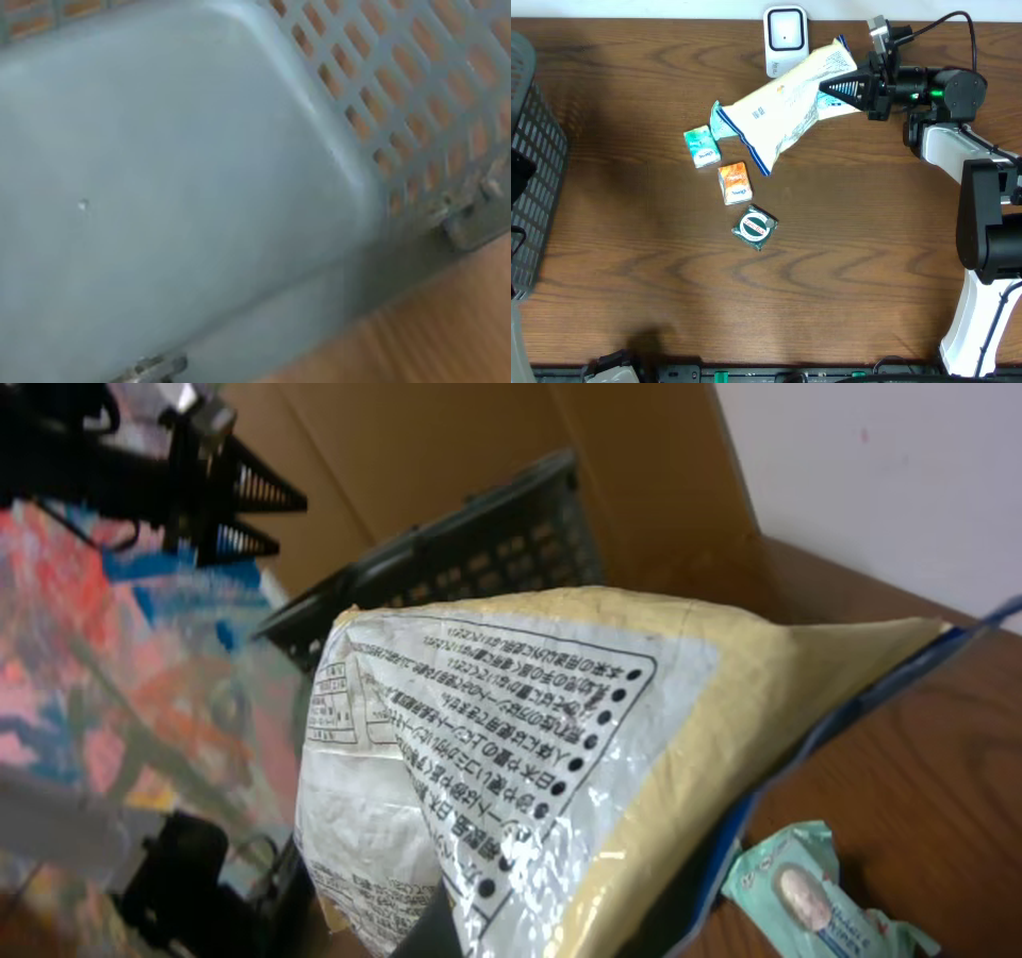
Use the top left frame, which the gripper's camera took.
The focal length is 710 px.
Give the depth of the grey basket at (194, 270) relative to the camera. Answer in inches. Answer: 17.4 inches.
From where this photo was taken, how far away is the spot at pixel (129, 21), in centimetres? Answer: 49.9 centimetres.
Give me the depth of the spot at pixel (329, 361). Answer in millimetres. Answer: 463 millimetres.
